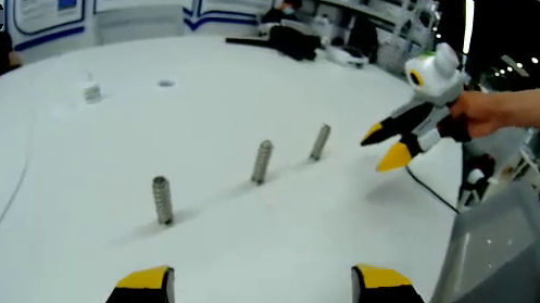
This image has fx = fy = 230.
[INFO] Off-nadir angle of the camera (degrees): 55
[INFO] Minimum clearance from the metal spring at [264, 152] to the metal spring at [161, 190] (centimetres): 11
